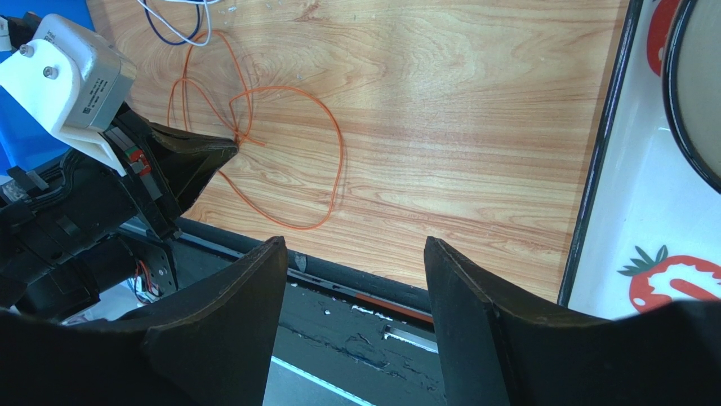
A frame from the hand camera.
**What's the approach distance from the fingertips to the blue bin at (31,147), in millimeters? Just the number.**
174

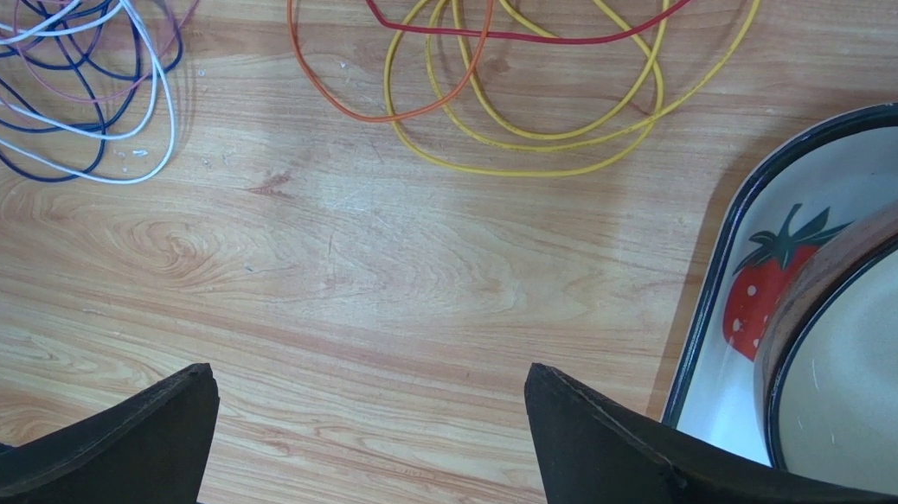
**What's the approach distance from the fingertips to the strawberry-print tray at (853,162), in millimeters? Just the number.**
74

